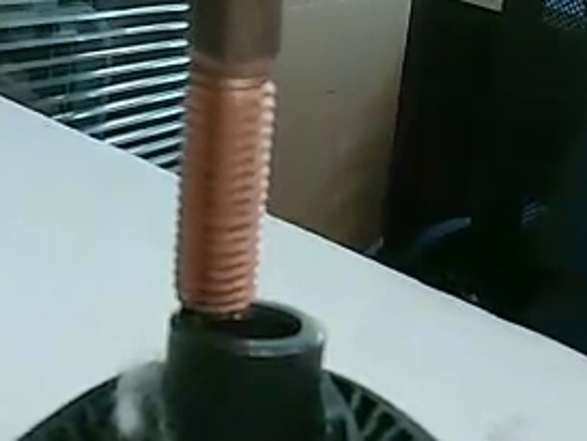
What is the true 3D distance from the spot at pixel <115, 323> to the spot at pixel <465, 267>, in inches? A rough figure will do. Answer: distance from the spot at pixel <115, 323> to the spot at pixel <465, 267> is roughly 14in
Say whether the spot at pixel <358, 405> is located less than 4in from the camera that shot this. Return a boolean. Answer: False
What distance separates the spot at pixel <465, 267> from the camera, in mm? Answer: Measured from the camera, the spot at pixel <465, 267> is 698mm away.
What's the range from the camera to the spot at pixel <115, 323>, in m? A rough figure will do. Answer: The distance between the lens and the spot at pixel <115, 323> is 0.41m.
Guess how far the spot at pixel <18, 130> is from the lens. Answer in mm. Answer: Along the camera's viewing axis, the spot at pixel <18, 130> is 605mm out.
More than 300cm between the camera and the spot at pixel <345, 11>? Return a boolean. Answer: False
